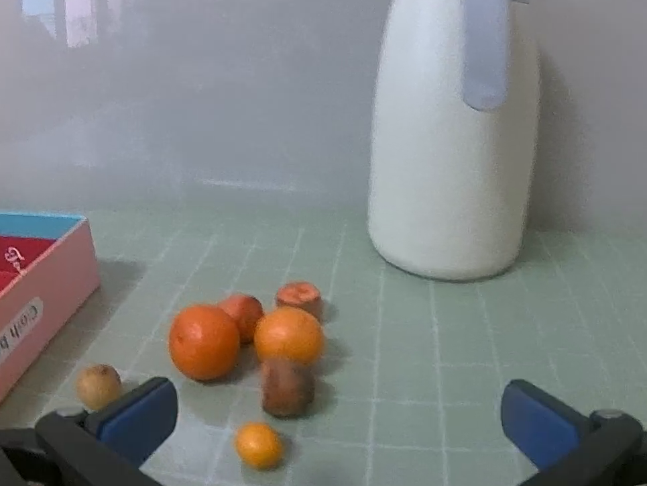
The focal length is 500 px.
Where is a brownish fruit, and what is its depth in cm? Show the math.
Location: (287, 385)
Endpoints: (286, 358), (289, 417)
Size in the image = sqrt((289 - 286)^2 + (417 - 358)^2) = 59 px
Physical size ≈ 3.0 cm
Depth = focal length * physical size / size in the image = 500 * 3.0 / 59 = 25.4 cm
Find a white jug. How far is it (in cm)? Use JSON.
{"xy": [455, 116], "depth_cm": 31.5}
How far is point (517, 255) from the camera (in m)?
0.390
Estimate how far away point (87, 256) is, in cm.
33.8
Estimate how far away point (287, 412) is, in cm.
24.1
